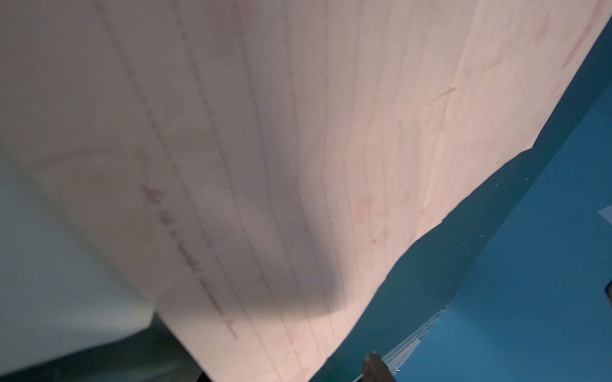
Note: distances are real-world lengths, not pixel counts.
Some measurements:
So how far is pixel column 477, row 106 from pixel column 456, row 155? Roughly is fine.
About 2 centimeters, straight-line.
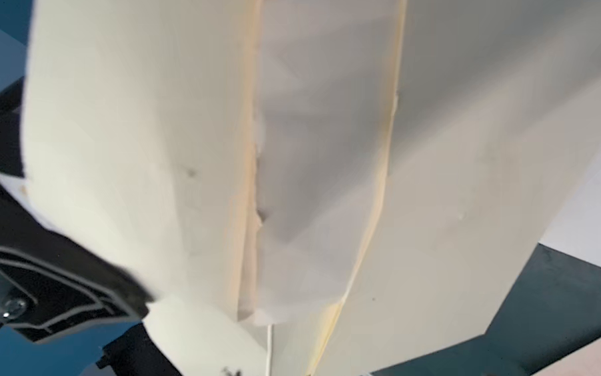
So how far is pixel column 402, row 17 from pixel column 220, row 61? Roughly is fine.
About 3 centimeters, straight-line.
